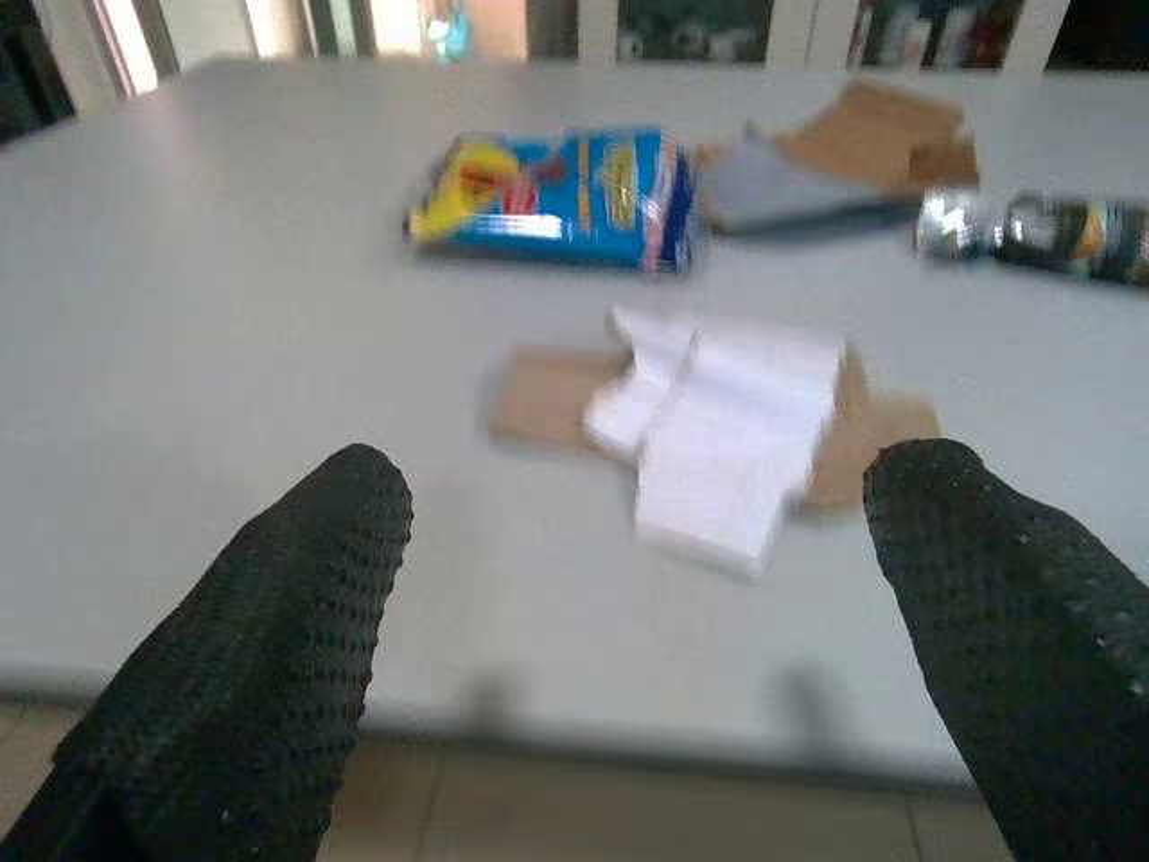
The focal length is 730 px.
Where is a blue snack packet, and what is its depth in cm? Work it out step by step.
Location: (604, 196)
Edges: (421, 199), (692, 199)
Size in pixels = 692 - 421 = 271 px
Real size: about 13.8 cm
Depth = focal length * real size / size in pixels = 730 * 13.8 / 271 = 37.2 cm
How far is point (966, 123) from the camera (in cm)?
57.2
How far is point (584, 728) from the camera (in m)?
0.182
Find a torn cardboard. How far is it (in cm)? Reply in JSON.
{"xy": [552, 381], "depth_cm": 28.4}
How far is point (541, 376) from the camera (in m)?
0.286
